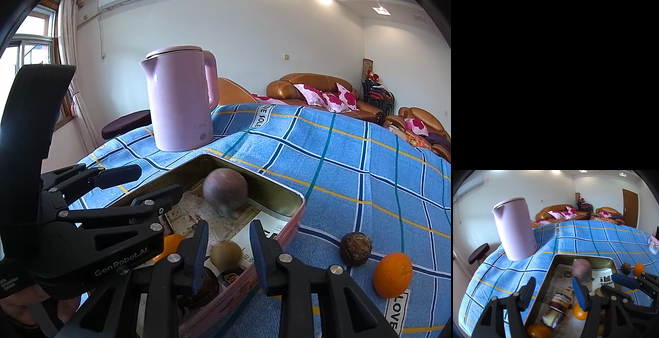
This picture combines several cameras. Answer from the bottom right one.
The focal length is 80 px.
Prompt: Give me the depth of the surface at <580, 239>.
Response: 30 centimeters

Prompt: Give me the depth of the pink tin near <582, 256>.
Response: 18 centimeters

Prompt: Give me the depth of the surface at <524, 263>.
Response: 25 centimeters

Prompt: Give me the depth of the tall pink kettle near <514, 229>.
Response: 21 centimeters

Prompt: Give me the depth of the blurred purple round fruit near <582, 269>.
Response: 15 centimeters

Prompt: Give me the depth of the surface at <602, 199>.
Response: 242 centimeters

